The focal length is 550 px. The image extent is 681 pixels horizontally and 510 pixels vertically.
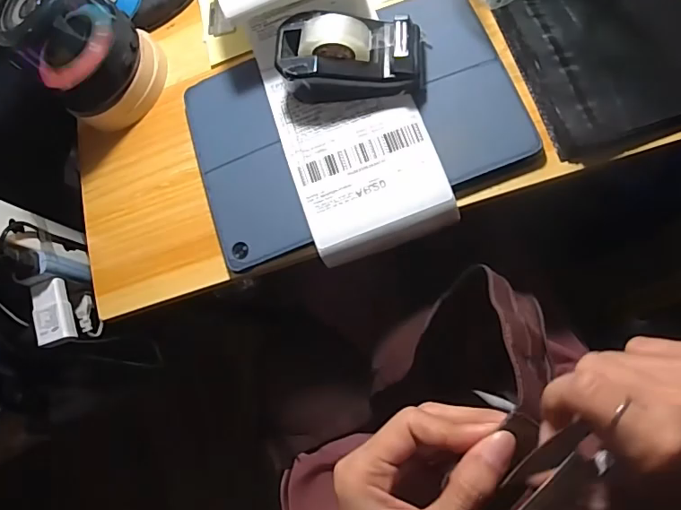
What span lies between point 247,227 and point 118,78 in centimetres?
15.9

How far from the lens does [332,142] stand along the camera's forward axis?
1.271 ft

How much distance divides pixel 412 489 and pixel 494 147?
23.4cm

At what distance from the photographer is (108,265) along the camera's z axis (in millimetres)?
420

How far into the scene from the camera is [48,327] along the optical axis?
0.413 meters

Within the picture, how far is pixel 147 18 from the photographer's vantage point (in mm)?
448

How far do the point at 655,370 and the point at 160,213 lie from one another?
359 mm

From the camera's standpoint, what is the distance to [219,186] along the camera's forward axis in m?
0.406

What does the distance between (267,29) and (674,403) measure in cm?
37.6

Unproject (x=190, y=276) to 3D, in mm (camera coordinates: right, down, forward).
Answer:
(-113, 16, 403)

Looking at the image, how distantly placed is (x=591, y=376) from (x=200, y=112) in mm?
349

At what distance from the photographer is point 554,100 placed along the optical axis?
1.185 ft

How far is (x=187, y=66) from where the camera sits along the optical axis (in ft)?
1.466

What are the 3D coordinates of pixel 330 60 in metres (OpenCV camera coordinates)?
(-0.009, -0.132, 0.361)

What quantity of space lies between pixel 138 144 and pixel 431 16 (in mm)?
261

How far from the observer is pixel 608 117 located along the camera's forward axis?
0.351 metres

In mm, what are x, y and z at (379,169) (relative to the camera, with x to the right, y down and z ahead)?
(26, -59, 378)

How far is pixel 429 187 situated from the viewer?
1.217 ft
